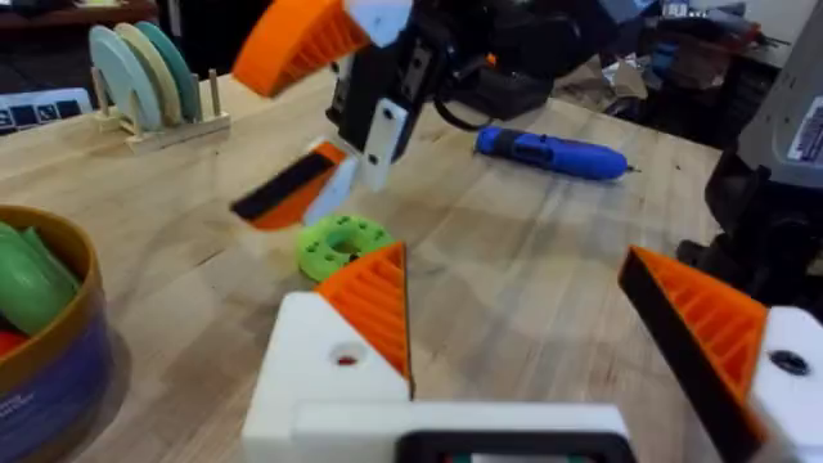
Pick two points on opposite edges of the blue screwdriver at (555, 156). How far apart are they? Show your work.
Physical size ≈ 4.3 cm
Endpoints: (553, 170), (558, 138)
Size in the image = √((558 - 553)² + (170 - 138)²) = 32 px
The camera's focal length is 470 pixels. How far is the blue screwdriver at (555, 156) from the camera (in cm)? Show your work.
Depth = focal length × physical size / size in the image = 470 × 4.3 / 32 = 63.2 cm
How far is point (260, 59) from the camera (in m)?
0.205
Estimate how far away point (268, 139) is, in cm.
59.9
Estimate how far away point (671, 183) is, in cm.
68.3
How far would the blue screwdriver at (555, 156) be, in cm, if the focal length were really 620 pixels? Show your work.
Depth = focal length × physical size / size in the image = 620 × 4.3 / 32 = 83.3 cm
